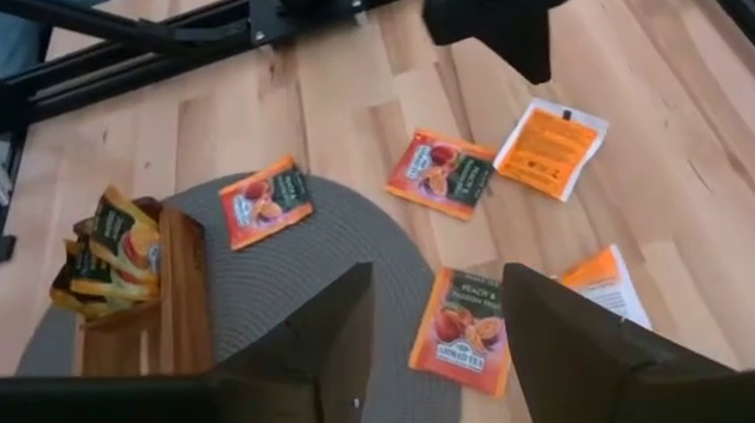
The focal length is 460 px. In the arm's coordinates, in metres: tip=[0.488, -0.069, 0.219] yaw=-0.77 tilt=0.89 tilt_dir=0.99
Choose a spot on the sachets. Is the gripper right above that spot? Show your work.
Sachets: at (463, 329)
Where the gripper would land: (492, 393)
Error right in the picture: about -0.016 m
Error up in the picture: about 0.042 m
Picture right, in the arm's axes = (cos(yaw), sin(yaw)) = (cos(-0.77), sin(-0.77)) = (0.718, -0.696)
Picture up, in the arm's axes = (-sin(yaw), cos(yaw)) = (0.696, 0.718)
Move = error right * picture right + error up * picture up = -0.016 * (0.718, -0.696) + 0.042 * (0.696, 0.718) = (0.018, 0.041) m
Target = tip + move = (0.488, -0.069) + (0.018, 0.041) = (0.506, -0.028) m
Distance to move = sqrt(0.018^2 + 0.041^2) = 0.045 m
Lined up (within 0.02 m)? 0.045 >= 0.02, so no
